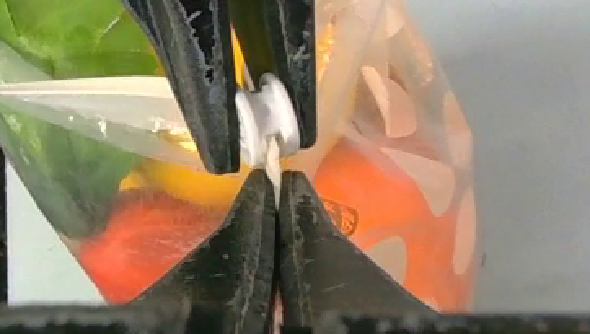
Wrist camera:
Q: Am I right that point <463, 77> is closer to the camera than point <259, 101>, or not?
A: no
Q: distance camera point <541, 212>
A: 39.1 centimeters
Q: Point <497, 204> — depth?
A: 39.1 centimeters
